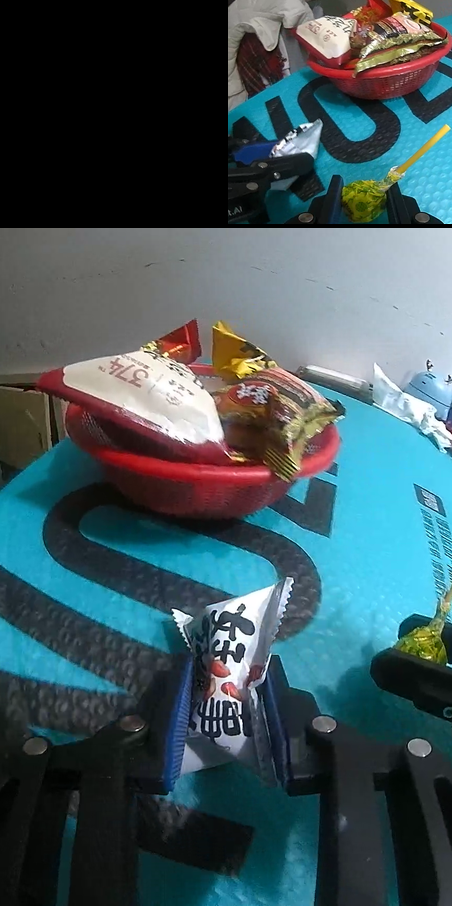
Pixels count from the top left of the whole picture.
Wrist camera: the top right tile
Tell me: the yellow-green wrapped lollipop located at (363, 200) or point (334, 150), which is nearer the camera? the yellow-green wrapped lollipop located at (363, 200)
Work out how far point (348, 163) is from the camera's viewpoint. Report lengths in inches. 6.6 in
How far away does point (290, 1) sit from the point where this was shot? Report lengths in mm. 556 mm
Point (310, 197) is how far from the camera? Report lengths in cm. 15.2 cm
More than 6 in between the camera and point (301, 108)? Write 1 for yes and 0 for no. 1
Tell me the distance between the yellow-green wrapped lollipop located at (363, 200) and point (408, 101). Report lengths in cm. 14.0 cm
